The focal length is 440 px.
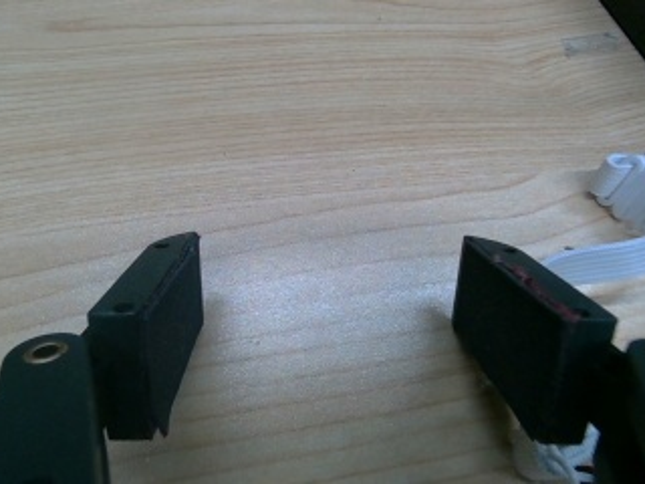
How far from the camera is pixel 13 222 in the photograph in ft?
0.365

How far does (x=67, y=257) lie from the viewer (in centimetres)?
10.8

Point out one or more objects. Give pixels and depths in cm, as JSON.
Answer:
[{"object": "white strap", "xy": [637, 214], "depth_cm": 12.2}]

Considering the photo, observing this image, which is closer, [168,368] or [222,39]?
[168,368]

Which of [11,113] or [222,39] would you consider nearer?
[11,113]

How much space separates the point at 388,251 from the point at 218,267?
4.5 cm

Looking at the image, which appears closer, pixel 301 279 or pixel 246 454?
pixel 246 454

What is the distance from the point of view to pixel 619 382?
6.4 centimetres

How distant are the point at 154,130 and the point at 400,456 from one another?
0.112m

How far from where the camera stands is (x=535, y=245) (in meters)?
0.122

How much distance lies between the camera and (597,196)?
0.129 metres

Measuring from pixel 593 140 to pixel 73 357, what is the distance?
155 millimetres

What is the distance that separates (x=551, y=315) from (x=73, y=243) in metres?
0.109

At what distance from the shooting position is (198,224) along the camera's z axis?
11.6 cm

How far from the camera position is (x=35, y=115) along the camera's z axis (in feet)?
0.429

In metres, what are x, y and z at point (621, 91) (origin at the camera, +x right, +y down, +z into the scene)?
(0.101, -0.051, 0.156)

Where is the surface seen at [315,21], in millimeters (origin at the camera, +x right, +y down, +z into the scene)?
(-3, -83, 164)

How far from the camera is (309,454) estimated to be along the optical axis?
9.1 cm
